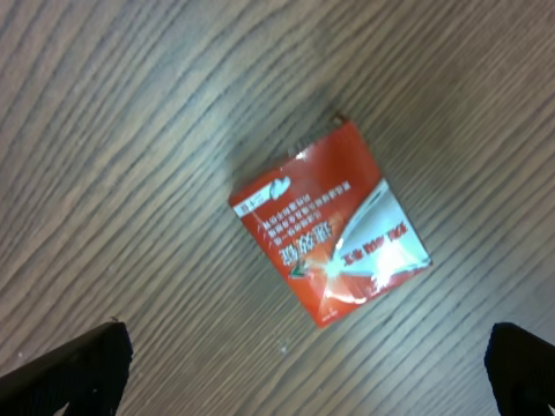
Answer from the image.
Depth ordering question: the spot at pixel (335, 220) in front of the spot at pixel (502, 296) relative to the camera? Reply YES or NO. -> YES
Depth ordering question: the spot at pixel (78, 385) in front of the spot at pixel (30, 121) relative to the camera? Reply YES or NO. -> YES
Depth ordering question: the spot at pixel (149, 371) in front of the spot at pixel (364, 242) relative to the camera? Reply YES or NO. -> NO
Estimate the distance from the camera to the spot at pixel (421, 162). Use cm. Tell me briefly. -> 20.4 cm or so.
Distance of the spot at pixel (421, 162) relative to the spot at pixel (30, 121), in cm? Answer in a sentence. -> They're about 21.1 cm apart.
